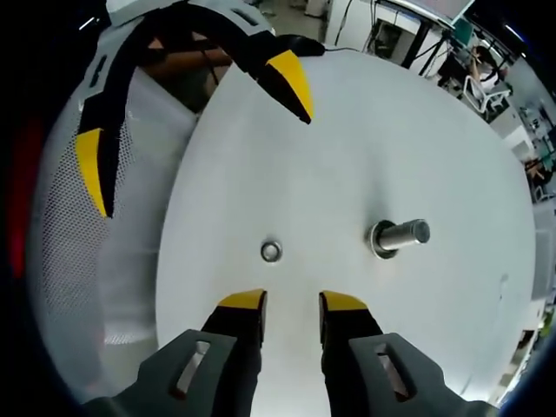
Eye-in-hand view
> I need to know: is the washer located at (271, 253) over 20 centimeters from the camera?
Nope
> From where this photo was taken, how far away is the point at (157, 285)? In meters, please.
Approx. 0.149 meters
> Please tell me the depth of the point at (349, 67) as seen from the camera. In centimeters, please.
Approx. 22.9 centimeters
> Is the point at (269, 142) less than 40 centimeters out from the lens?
Yep
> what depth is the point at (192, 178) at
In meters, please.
Approx. 0.176 meters
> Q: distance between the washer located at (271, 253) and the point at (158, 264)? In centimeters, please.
Approx. 12.2 centimeters
